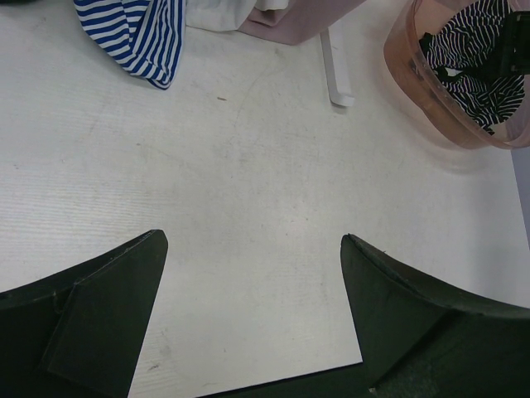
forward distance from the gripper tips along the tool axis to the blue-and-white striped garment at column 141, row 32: 27.7 centimeters
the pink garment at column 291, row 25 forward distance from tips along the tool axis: 40.2 centimeters
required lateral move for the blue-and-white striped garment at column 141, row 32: Left
